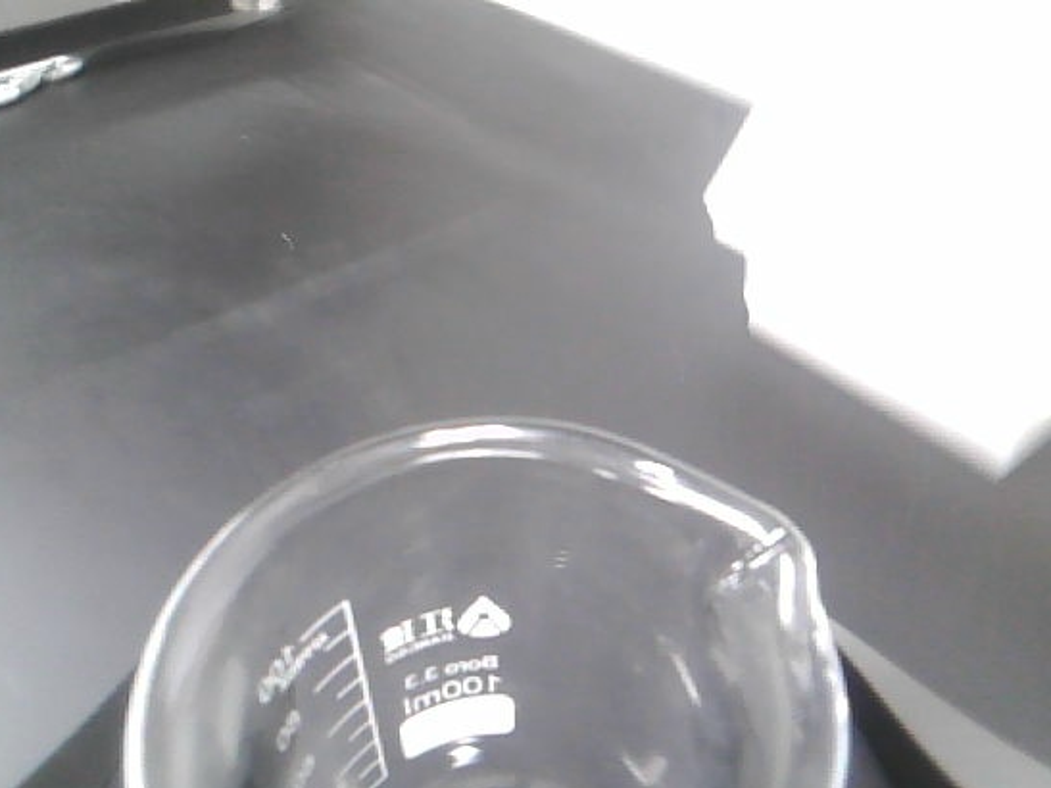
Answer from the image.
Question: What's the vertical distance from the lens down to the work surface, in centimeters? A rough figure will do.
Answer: 26

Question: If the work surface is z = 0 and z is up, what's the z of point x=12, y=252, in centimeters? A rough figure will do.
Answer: 0

